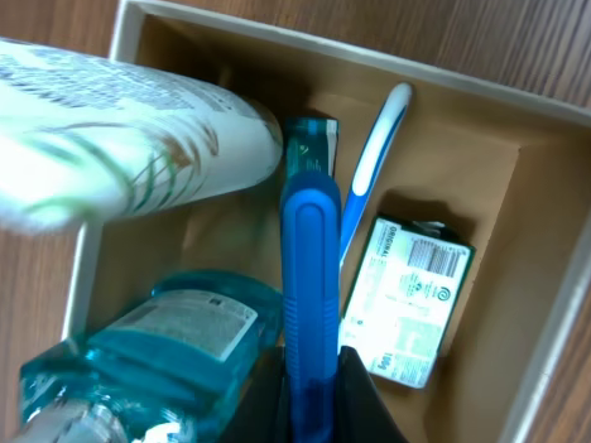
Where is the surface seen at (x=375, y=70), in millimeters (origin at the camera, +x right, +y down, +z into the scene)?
(29, -54, 145)

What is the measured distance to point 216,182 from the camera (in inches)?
4.88

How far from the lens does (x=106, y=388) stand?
139 millimetres

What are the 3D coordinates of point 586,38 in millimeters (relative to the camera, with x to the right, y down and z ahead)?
(156, -98, 210)

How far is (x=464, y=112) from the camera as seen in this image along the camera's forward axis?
0.619ft

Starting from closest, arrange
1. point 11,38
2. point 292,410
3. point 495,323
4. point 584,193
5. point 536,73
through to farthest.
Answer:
point 292,410, point 584,193, point 495,323, point 536,73, point 11,38

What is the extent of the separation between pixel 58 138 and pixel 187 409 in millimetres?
108

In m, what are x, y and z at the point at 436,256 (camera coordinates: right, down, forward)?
(0.075, 0.019, 0.214)

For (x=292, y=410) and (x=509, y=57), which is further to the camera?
(x=509, y=57)

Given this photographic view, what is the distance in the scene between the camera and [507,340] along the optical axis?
175mm

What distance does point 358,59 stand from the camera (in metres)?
0.141

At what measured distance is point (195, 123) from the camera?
111mm

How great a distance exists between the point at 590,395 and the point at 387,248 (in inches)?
6.30

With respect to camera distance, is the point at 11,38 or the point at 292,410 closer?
the point at 292,410

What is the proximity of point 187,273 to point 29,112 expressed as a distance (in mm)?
199

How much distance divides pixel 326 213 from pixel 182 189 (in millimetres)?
49

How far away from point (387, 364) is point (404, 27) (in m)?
0.190

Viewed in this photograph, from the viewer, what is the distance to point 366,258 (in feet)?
0.725

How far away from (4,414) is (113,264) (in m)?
0.226

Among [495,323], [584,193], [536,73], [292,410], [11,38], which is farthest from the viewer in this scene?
[11,38]

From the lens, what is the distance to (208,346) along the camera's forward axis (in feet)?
0.574

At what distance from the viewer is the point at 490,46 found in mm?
220

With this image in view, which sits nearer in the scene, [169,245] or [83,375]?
[83,375]
